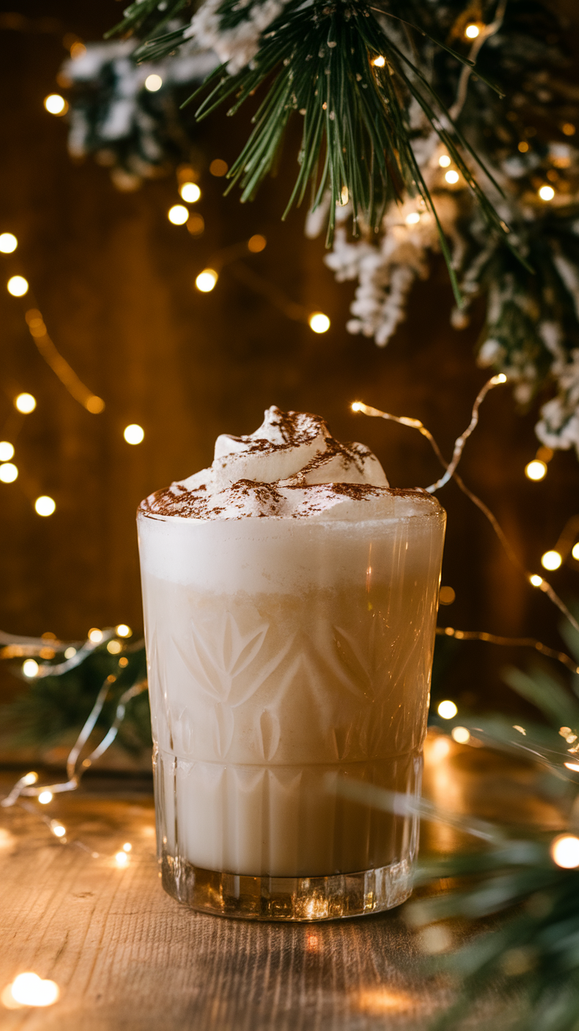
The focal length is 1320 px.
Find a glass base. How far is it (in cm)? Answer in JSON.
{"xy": [287, 893], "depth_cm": 33.9}
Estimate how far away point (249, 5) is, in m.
0.372
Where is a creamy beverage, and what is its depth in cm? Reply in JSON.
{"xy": [287, 671], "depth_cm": 33.2}
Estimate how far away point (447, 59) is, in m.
0.425
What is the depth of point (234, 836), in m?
0.342
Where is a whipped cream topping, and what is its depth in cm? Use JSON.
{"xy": [281, 475], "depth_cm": 35.5}
